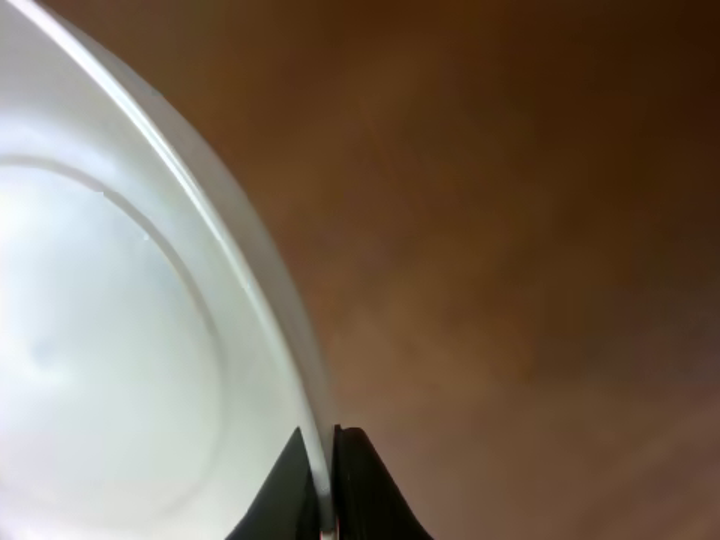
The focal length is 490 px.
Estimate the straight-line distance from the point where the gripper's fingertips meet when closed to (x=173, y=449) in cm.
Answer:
6.5

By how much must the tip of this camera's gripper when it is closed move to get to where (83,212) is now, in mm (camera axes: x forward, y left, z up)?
(26, 66, 49)

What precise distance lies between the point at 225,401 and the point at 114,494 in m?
0.050

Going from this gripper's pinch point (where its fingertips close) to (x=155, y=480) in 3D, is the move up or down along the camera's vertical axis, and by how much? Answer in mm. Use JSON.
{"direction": "down", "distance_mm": 27}

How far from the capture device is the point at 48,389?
5.34 inches

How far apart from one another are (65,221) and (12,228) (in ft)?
0.053

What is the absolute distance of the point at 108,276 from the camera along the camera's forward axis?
0.409ft

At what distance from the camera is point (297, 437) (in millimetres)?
83

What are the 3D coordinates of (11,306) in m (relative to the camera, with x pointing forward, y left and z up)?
(0.130, 0.097, -0.010)

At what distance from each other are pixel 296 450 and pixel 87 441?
3.76 inches

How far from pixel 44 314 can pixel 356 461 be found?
4.08 inches

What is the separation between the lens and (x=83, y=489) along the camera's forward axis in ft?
0.467

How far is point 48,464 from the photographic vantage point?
0.467ft

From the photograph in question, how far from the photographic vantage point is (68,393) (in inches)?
5.33

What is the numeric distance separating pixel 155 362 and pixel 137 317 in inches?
0.53

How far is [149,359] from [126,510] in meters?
0.050

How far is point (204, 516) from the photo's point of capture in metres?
0.138

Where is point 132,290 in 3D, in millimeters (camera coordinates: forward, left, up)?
(125, 60, -5)

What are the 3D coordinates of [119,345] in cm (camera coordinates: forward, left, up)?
(13.0, 6.6, -2.1)

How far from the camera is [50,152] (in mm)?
117

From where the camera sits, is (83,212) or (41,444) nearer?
(83,212)

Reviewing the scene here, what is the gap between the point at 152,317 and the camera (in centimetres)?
12.7
